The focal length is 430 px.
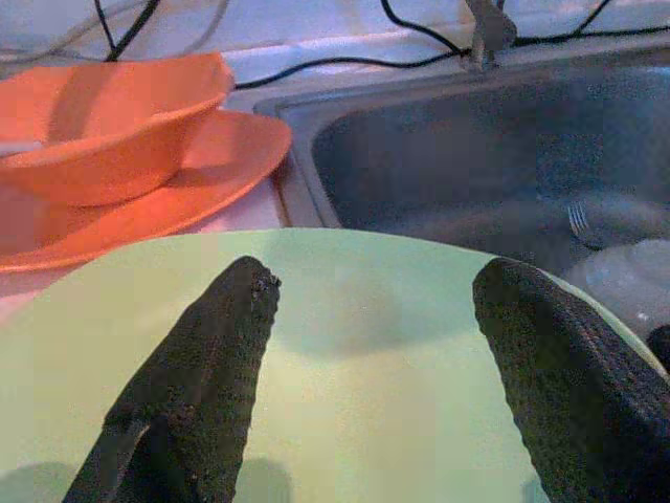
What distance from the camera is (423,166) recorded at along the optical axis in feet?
1.54

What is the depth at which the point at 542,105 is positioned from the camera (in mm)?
465

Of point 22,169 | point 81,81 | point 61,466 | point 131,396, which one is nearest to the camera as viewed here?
point 131,396

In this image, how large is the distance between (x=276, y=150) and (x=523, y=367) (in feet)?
0.82

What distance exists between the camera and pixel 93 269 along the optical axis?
195 millimetres

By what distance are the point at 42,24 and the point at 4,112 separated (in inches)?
5.95

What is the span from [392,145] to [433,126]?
50mm

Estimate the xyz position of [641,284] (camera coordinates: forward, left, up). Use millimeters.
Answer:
(374, -269, -28)

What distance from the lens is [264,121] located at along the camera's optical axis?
339mm

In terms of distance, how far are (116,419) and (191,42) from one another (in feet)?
1.50

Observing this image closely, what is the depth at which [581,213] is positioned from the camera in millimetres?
531

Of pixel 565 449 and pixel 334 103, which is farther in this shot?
pixel 334 103

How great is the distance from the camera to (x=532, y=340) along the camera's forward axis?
78 mm

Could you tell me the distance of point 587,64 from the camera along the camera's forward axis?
1.530ft

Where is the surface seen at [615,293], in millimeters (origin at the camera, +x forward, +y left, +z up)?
(381, -250, -37)

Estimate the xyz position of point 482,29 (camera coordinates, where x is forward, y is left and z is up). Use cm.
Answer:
(41.7, -14.2, 22.1)

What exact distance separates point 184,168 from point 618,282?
387 millimetres

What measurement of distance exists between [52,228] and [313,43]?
1.097 ft

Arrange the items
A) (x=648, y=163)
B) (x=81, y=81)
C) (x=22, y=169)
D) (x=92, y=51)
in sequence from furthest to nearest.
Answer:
(x=648, y=163) → (x=92, y=51) → (x=81, y=81) → (x=22, y=169)

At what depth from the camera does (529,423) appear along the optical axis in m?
0.08

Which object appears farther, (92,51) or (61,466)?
(92,51)

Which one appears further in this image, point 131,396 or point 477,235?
point 477,235

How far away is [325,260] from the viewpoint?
18.4cm
